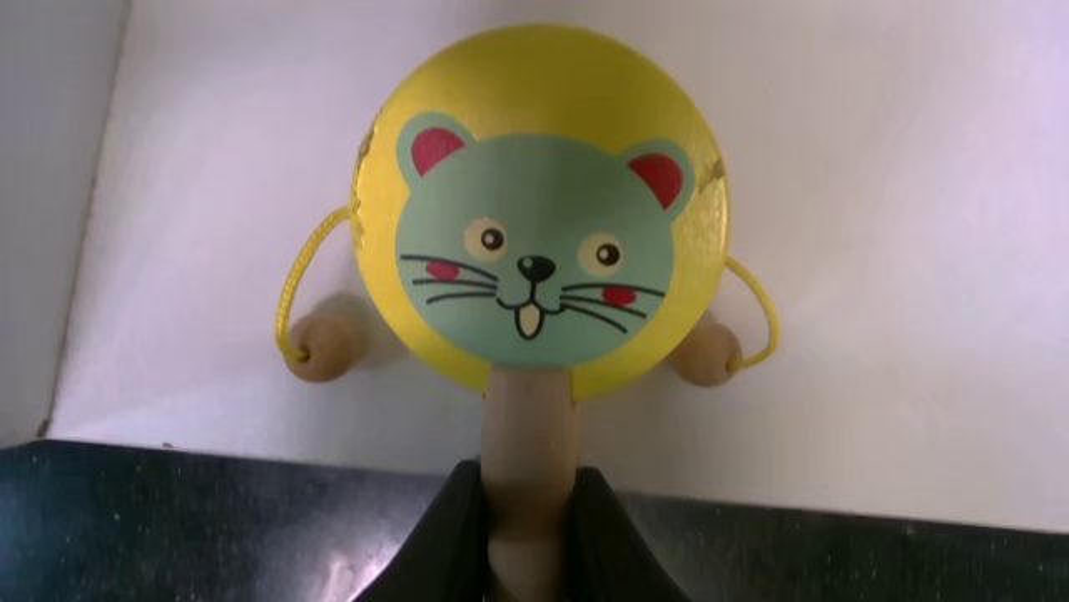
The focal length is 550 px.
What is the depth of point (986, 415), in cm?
11.1
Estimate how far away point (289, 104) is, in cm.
10.6
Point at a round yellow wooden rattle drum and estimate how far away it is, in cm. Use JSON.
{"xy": [537, 211], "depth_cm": 7.3}
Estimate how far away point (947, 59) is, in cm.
11.9
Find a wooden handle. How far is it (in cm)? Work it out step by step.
Location: (528, 459)
Edge pixels: (483, 484), (573, 484)
Span in pixels = 573 - 483 = 90 px
Real span ≈ 1.3 cm
Distance from the camera = focal length · real span / span in pixels = 550 · 1.3 / 90 = 7.9 cm
